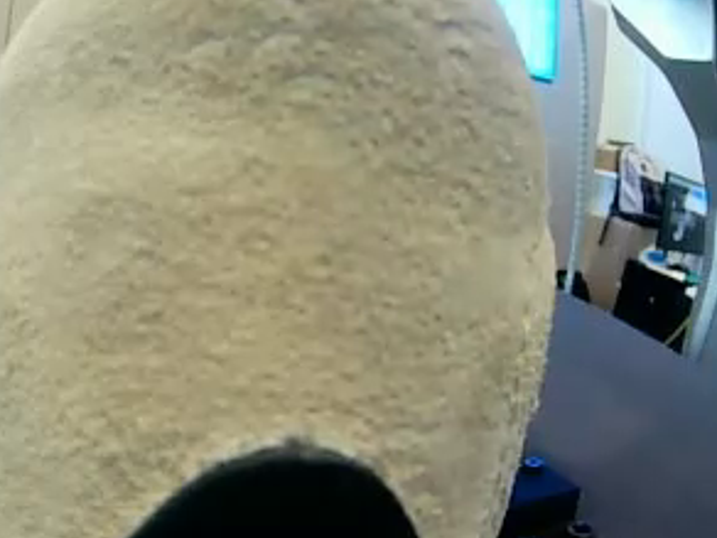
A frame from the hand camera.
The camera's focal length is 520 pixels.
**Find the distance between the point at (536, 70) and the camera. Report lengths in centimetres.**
176.1

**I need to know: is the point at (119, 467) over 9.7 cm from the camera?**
No

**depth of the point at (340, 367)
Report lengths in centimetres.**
5.0

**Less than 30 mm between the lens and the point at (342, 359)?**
No

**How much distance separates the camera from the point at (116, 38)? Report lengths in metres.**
0.043

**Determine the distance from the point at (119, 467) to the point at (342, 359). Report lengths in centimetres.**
2.4

